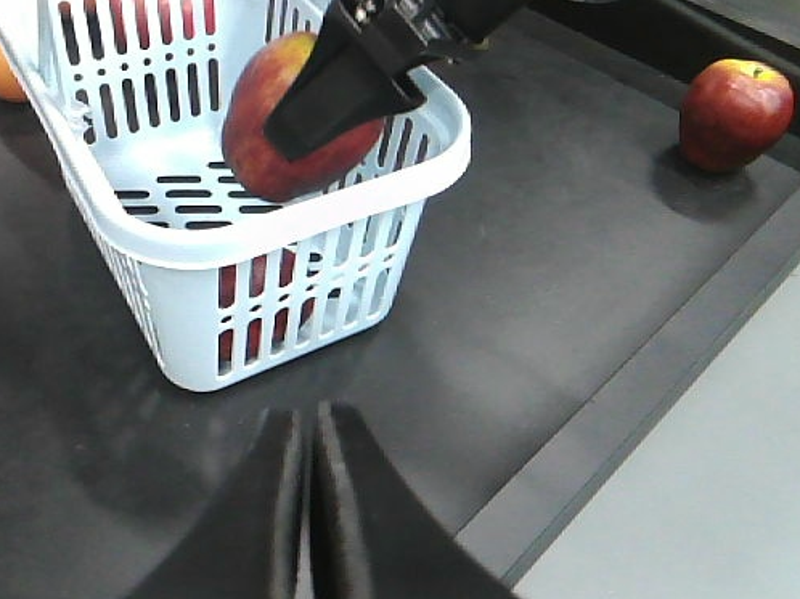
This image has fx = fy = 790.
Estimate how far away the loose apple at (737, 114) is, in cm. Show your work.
Actual size ≈ 8.1 cm
Edges: (737, 60), (737, 171)
Size in pixels = 171 - 60 = 111 px
Depth = focal length * actual size / size in pixels = 790 * 8.1 / 111 = 57.6 cm
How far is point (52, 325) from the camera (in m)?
0.490
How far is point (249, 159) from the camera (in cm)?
38.2
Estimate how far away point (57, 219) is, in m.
0.555
